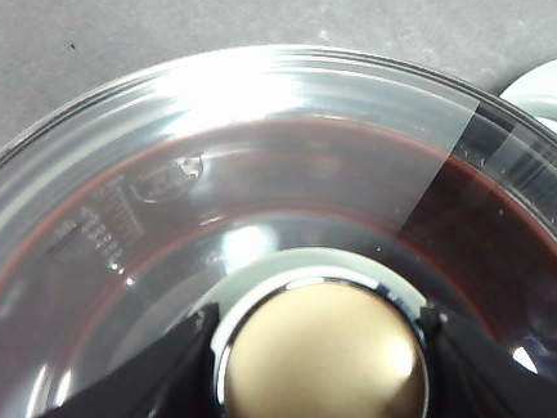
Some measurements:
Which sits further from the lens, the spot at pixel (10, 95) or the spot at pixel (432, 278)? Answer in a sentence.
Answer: Of the spot at pixel (432, 278) and the spot at pixel (10, 95), the one sitting further away is the spot at pixel (10, 95).
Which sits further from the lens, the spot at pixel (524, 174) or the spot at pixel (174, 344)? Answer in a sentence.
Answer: Of the spot at pixel (174, 344) and the spot at pixel (524, 174), the one sitting further away is the spot at pixel (524, 174).
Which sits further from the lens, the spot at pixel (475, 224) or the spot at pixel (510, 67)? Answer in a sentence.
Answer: Of the spot at pixel (510, 67) and the spot at pixel (475, 224), the one sitting further away is the spot at pixel (510, 67).
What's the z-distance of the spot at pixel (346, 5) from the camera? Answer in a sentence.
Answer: Relative to the camera, the spot at pixel (346, 5) sits at a depth of 39.7 cm.
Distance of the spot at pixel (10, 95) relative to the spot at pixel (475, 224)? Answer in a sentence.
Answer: The straight-line distance between the spot at pixel (475, 224) and the spot at pixel (10, 95) is 29.1 cm.
